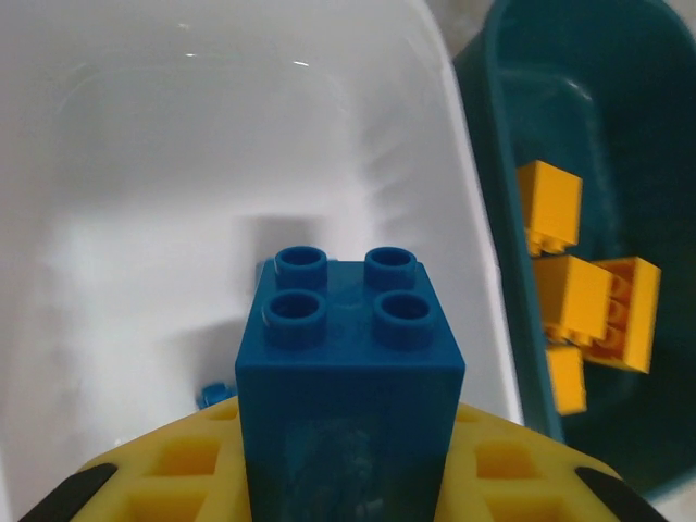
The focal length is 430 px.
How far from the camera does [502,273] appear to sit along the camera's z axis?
0.179 meters

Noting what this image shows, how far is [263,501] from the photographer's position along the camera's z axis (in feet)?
0.179

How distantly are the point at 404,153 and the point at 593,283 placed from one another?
13.0 centimetres

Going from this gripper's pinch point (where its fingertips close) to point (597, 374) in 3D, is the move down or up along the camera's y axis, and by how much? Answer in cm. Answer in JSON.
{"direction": "down", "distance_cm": 3.5}

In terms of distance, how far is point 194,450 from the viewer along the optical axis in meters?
0.067

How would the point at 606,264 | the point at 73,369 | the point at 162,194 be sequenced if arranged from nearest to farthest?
the point at 73,369 < the point at 162,194 < the point at 606,264

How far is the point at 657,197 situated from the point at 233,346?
0.885 ft

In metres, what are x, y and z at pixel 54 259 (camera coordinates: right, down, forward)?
(-0.105, -0.002, 0.155)

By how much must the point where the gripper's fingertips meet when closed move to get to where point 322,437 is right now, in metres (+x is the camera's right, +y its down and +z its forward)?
(-0.003, -0.010, -0.033)

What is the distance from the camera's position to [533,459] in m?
0.064

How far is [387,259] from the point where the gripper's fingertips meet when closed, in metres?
0.039

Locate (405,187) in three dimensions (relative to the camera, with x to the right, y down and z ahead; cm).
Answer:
(3.0, -3.5, 19.7)

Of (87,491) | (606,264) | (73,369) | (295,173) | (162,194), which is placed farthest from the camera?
(606,264)

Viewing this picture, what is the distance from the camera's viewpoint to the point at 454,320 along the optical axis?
0.605 feet

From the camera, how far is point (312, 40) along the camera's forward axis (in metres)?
0.194

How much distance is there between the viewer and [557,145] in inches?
10.85

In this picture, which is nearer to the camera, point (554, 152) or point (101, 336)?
point (101, 336)

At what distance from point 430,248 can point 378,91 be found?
0.249ft

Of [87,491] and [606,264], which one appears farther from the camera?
[606,264]

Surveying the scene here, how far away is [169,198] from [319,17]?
10.0 cm

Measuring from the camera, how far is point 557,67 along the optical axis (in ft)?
0.878

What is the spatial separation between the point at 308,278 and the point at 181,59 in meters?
0.157

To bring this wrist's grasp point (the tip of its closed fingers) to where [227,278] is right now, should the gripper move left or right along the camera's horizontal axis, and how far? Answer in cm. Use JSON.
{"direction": "left", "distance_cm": 5.0}

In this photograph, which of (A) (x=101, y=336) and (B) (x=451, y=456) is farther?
(A) (x=101, y=336)

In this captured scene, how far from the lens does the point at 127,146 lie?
17.5 cm

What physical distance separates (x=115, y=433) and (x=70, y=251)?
0.071m

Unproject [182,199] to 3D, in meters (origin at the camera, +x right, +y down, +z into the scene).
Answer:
(-0.068, -0.028, 0.182)
